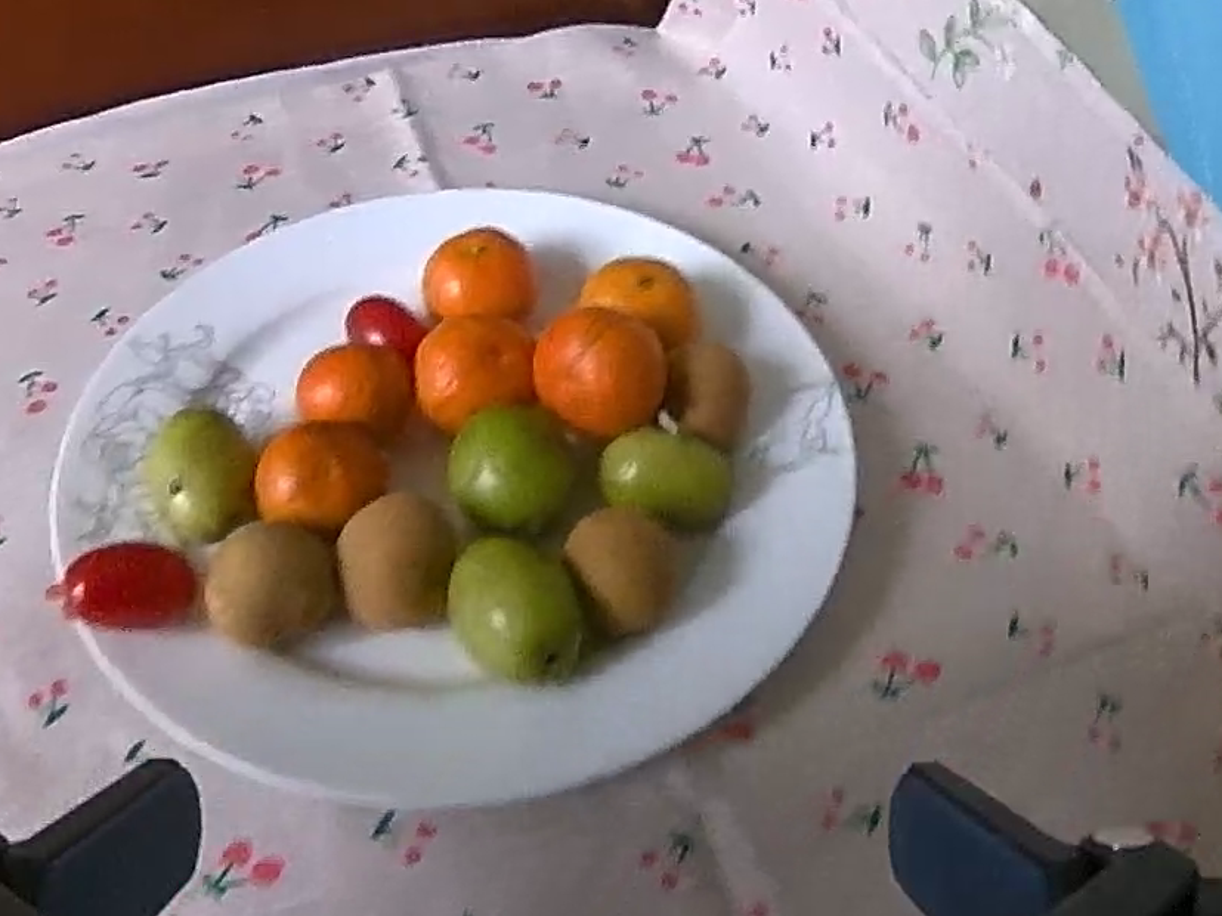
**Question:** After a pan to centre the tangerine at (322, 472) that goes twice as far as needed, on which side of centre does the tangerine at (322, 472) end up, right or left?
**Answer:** right

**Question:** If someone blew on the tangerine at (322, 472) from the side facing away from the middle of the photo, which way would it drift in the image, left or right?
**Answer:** right

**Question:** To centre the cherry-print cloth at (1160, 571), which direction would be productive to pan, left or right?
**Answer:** right

